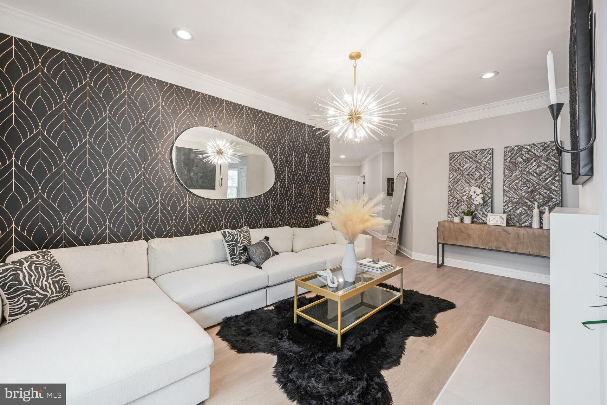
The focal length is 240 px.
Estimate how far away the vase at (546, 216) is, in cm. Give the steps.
Endpoints: (546, 206), (546, 229)
Real size: about 31.7 cm
Size in the image = 229 - 206 = 23 px
Distance = focal length * real size / size in the image = 240 * 31.7 / 23 = 330.8 cm
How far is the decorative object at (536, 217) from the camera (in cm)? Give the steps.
Endpoints: (535, 202), (535, 228)
Real size: about 36.9 cm
Size in the image = 228 - 202 = 26 px
Distance = focal length * real size / size in the image = 240 * 36.9 / 26 = 340.6 cm
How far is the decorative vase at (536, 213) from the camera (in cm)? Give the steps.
Endpoints: (536, 202), (535, 228)
Real size: about 37.2 cm
Size in the image = sqrt((536 - 535)^2 + (228 - 202)^2) = 26 px
Distance = focal length * real size / size in the image = 240 * 37.2 / 26 = 343.4 cm
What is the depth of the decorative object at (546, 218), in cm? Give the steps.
Endpoints: (546, 206), (546, 229)
Real size: about 31.6 cm
Size in the image = 229 - 206 = 23 px
Distance = focal length * real size / size in the image = 240 * 31.6 / 23 = 329.7 cm
